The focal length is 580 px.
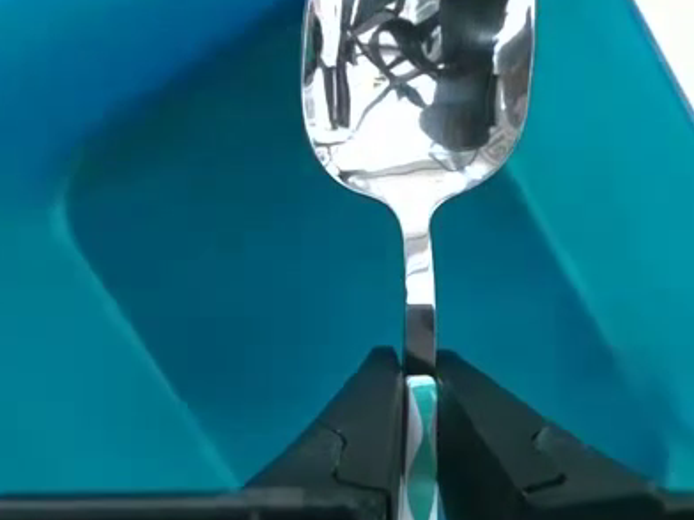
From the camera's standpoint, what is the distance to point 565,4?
9.8cm

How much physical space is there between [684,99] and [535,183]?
0.184ft

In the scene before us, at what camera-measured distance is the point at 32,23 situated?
0.094 meters

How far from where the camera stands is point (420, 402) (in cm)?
9.1

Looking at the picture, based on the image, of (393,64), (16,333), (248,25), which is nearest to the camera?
(393,64)

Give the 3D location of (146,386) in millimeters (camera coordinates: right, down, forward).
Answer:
(-49, 31, 139)

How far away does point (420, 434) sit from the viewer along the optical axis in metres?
0.091

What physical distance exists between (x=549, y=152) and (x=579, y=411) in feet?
0.242

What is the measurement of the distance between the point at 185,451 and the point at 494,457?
96 mm

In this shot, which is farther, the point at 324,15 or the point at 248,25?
the point at 248,25

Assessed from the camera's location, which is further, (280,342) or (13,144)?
(280,342)

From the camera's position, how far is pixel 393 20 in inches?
3.32

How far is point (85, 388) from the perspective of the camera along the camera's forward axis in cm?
11.9

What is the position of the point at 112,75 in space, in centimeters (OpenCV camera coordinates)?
(-5.0, -3.9, 12.4)

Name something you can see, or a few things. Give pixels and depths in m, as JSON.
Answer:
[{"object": "blue-handled spoon", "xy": [415, 71], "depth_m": 0.085}]

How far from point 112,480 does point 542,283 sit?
11.3 cm

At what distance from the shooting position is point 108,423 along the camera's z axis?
0.392ft

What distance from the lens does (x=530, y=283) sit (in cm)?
15.3
